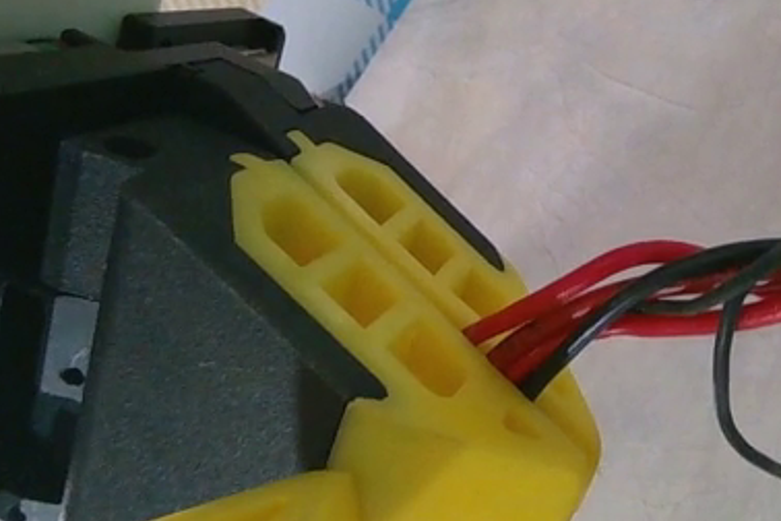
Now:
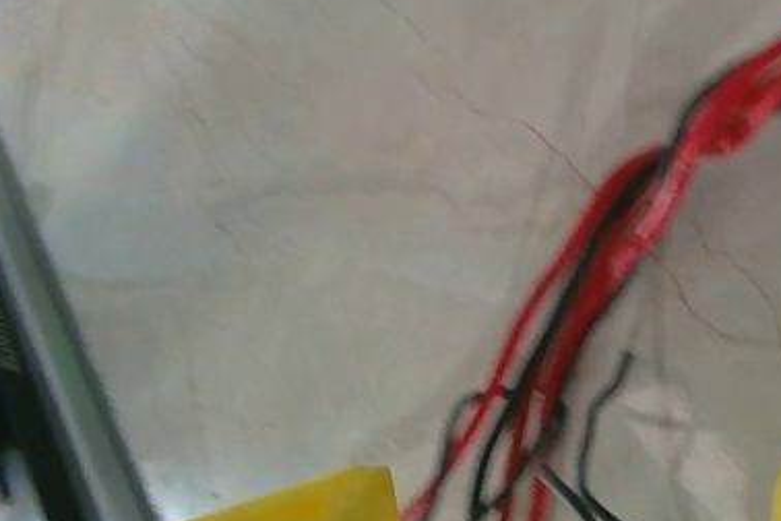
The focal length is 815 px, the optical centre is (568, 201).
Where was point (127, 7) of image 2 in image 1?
[505, 179]
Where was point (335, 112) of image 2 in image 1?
hidden
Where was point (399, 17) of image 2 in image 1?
[689, 209]
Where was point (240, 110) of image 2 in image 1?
[579, 250]
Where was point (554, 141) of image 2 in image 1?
hidden
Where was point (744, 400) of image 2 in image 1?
out of view
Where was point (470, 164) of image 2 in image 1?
hidden
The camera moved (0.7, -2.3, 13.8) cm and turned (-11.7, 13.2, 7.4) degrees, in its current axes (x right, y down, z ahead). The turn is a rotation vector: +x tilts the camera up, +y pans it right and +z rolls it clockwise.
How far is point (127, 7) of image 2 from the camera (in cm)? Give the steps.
Match in image 1: (505, 179)
Lens distortion: small
Corrected for the turn = (505, 179) rotated by (11.7, -13.2, -7.4) degrees = (291, 26)
Disparity in x = 291 − 127 = 164 px
Pixels from centre = 291 − 568 = -277 px
Depth = (focal length × move right − pixels from centre × move ahead) / disparity = (815 × 0.7 − (-277) × 13.8) / 164 = (570.5 − (-3822.6)) / 164 = 4393.1 / 164 = 26.8 cm
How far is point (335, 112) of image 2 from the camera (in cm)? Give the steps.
Match in image 1: hidden, so can't triangulate
Depth ≈ 19.2 cm
